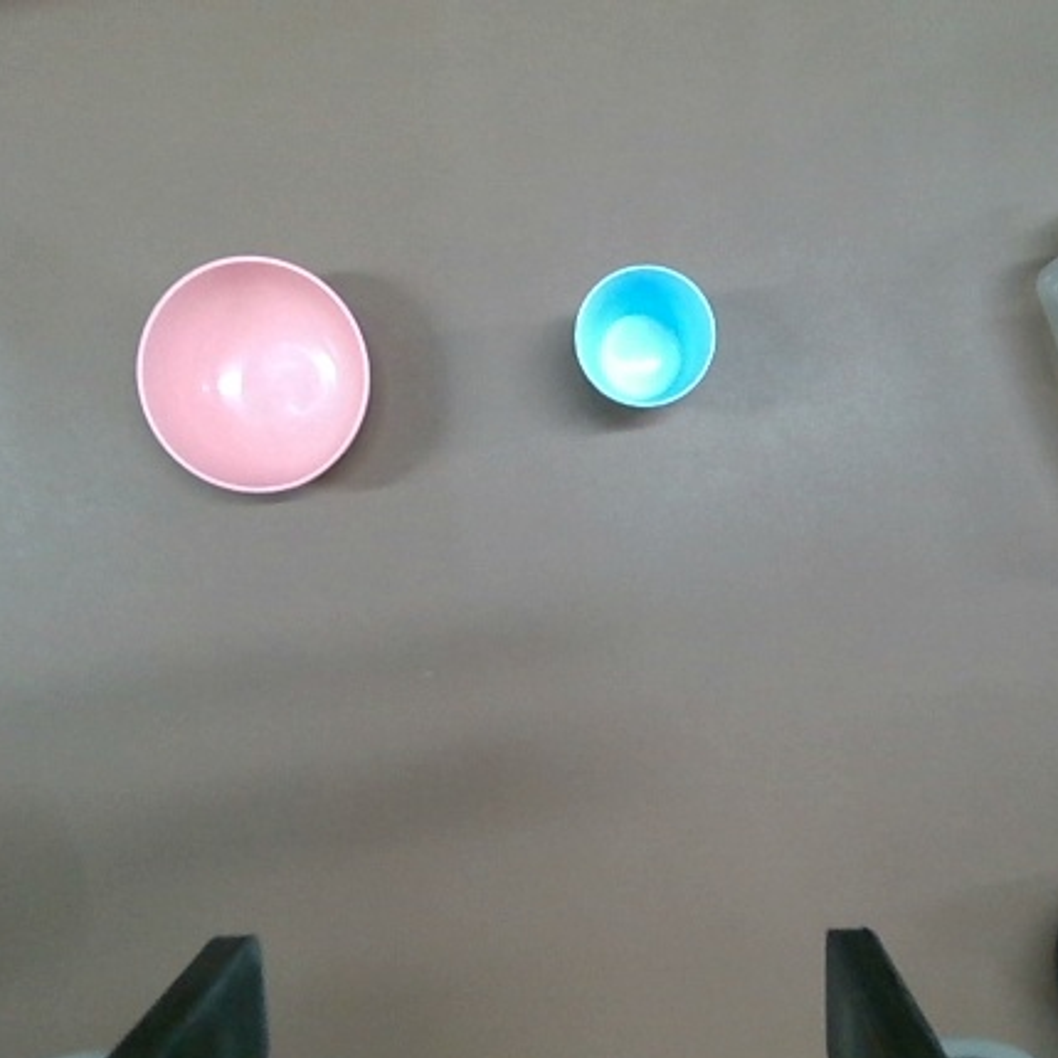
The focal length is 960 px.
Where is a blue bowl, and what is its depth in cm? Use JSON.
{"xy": [642, 326], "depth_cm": 59.6}
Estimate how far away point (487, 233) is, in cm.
59.2
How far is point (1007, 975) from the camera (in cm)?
64.4
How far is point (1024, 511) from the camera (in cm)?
61.2
